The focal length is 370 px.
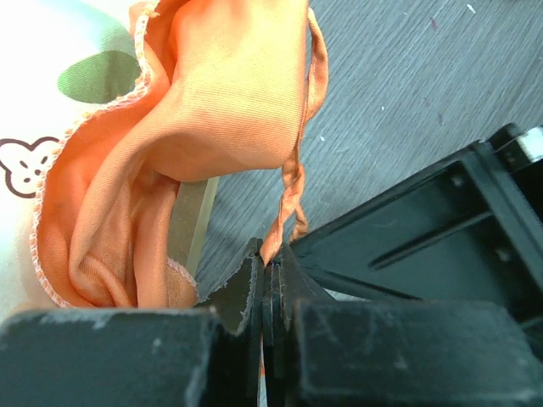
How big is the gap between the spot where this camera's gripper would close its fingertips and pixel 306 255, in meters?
0.017

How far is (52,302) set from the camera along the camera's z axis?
0.096m

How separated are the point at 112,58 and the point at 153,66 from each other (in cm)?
1.7

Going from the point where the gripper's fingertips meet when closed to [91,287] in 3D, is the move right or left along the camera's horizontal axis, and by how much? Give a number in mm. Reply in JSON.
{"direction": "left", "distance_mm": 50}

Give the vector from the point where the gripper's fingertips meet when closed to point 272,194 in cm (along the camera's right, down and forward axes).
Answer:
(0.2, -2.4, 8.6)

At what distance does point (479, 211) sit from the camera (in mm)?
126

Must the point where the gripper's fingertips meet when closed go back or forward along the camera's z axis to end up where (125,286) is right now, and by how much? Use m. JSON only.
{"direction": "back", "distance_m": 0.037}

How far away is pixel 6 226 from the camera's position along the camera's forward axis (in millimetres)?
92

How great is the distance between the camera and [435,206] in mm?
137

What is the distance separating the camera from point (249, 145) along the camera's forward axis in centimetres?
10.0

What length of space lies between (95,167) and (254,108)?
0.157ft

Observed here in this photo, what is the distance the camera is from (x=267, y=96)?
3.79 inches

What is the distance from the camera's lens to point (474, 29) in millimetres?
273

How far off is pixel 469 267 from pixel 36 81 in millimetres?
151

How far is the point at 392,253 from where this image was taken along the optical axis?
0.143 m

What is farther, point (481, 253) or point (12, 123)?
point (481, 253)

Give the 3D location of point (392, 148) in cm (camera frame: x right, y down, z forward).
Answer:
(8.3, -3.8, 25.0)

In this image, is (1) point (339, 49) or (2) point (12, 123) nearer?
(2) point (12, 123)

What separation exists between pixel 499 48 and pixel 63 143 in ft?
1.004

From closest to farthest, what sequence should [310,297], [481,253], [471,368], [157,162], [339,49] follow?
1. [471,368]
2. [310,297]
3. [157,162]
4. [481,253]
5. [339,49]

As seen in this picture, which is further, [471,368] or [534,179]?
[534,179]

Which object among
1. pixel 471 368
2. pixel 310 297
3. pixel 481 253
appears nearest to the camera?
pixel 471 368

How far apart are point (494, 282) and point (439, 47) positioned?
0.203 meters

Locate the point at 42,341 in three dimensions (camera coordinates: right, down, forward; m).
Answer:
(-0.020, 0.012, 0.033)

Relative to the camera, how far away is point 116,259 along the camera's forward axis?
0.109 m

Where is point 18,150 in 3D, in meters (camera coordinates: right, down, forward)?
(-0.066, -0.014, 0.097)

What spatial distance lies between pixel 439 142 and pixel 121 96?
22.1 cm
